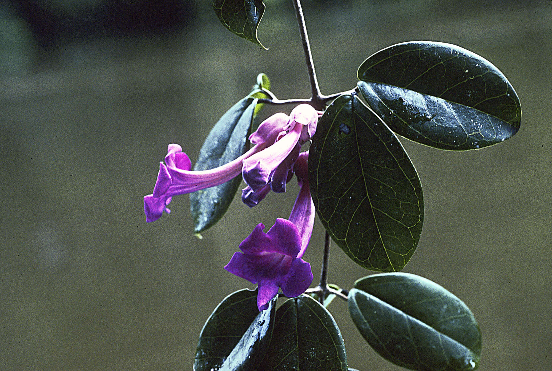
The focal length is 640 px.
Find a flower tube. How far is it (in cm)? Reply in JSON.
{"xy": [279, 249], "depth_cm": 23.0}
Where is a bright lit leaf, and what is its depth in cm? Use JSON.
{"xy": [440, 95], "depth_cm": 23.7}
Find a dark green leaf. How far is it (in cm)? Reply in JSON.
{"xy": [365, 186], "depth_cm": 23.9}
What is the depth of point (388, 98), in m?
0.243
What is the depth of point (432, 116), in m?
0.235
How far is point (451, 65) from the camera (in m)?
0.236
